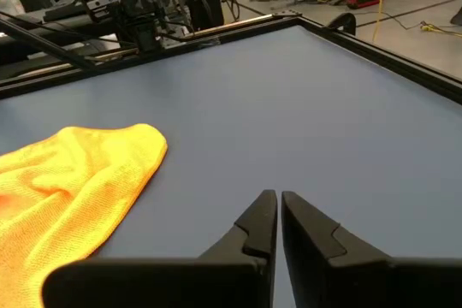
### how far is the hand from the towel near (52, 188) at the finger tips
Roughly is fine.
12 in

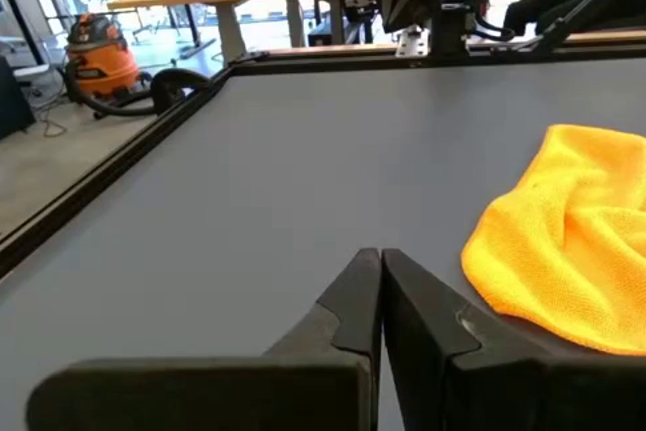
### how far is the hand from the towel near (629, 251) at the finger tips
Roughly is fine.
9 in

